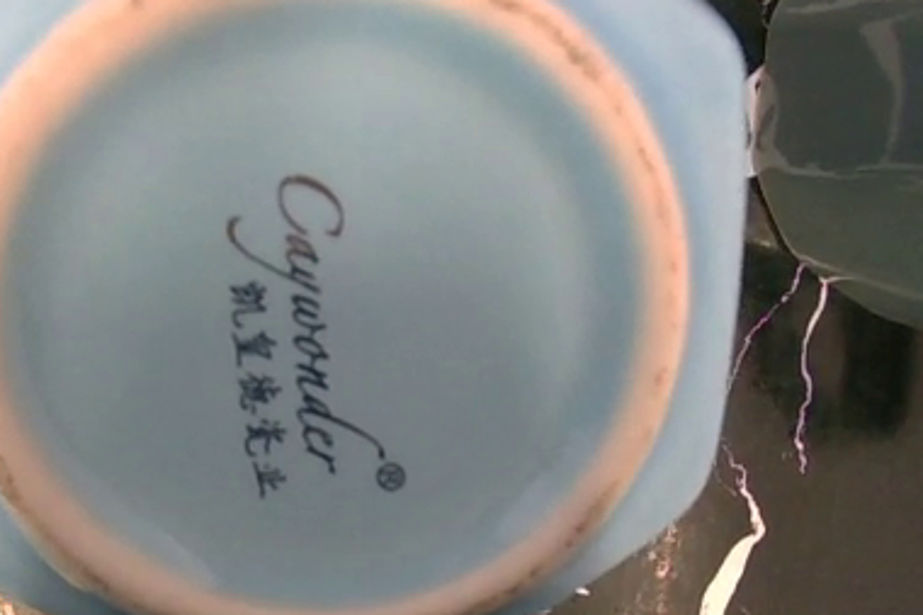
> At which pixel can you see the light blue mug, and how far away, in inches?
(x=299, y=302), 2.7 inches
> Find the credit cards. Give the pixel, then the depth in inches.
I can't spot any credit cards.
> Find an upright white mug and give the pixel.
I'd need a view that shows the upright white mug, and this one doesn't.
